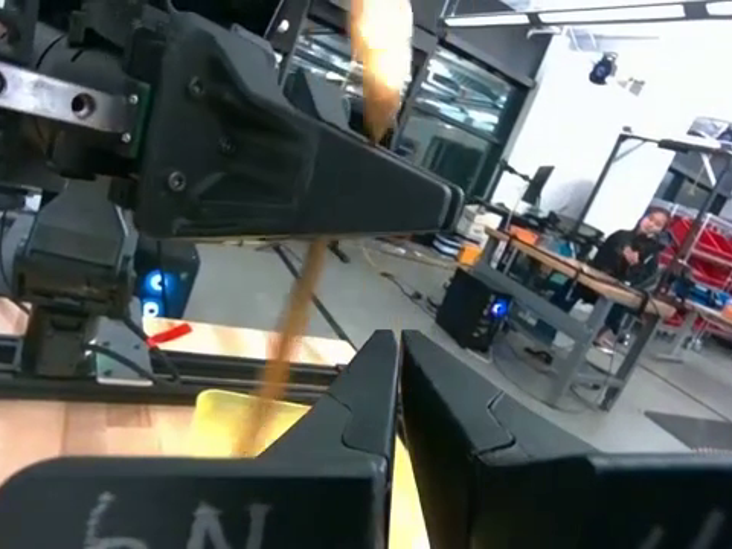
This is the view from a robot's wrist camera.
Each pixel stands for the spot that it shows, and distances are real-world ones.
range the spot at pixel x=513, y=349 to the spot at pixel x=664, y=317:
1.05 m
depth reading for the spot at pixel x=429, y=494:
0.08 m
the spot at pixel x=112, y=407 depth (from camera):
0.46 m
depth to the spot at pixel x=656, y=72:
4.80 m
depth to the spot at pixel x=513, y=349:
3.84 m
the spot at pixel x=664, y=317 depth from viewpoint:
3.27 m
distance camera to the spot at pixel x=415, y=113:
5.34 m
